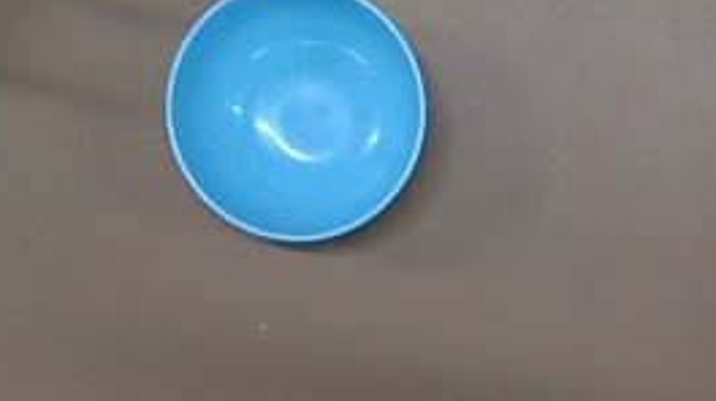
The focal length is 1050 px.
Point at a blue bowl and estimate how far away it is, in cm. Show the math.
Pixel: (296, 90)
Edges: (166, 111), (424, 111)
Size in the image = 424 - 166 = 258 px
Real size ≈ 13.4 cm
Depth = focal length · real size / size in the image = 1050 · 13.4 / 258 = 54.5 cm
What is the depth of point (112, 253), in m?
0.601
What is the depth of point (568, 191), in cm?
59.0
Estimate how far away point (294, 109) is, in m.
0.576
